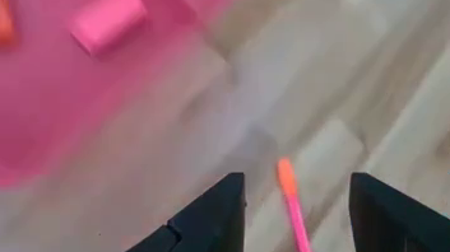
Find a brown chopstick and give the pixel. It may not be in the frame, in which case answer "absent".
absent

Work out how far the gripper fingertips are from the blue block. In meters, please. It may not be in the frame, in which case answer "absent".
absent

